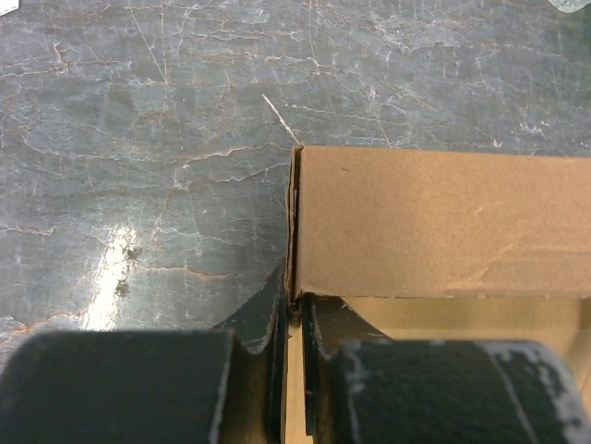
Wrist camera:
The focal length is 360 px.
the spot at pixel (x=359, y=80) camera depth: 325 mm
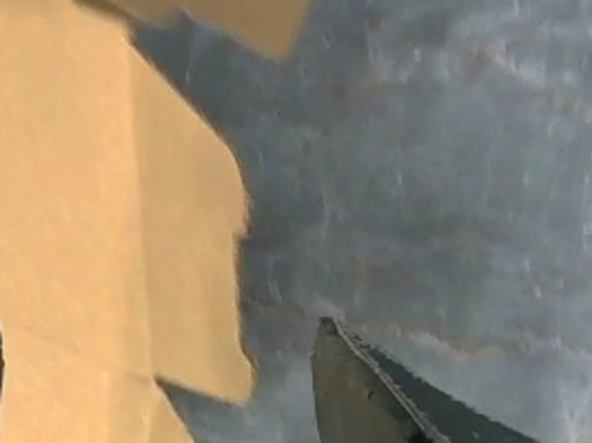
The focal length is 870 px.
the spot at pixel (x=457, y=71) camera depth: 275 mm
